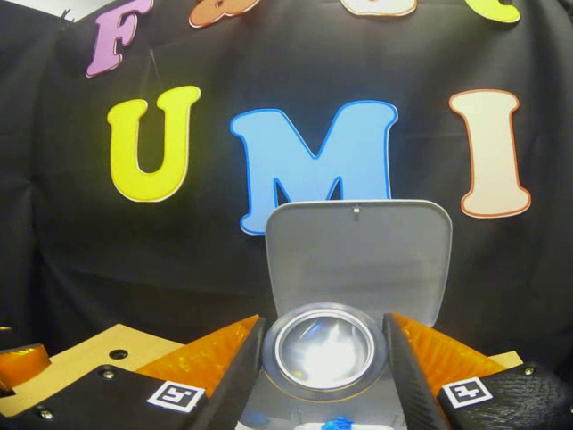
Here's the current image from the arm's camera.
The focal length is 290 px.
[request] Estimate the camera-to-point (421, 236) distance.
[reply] 0.264 m
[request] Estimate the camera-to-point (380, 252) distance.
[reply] 0.274 m
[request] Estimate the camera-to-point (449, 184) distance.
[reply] 0.490 m
